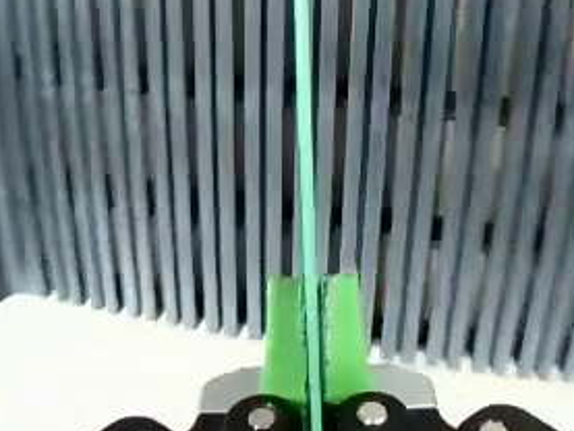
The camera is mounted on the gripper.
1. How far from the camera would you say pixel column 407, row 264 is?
I'd estimate 9.4 inches.
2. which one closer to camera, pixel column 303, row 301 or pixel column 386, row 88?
Going with pixel column 303, row 301.
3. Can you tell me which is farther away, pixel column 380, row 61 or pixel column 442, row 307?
Farther: pixel column 442, row 307
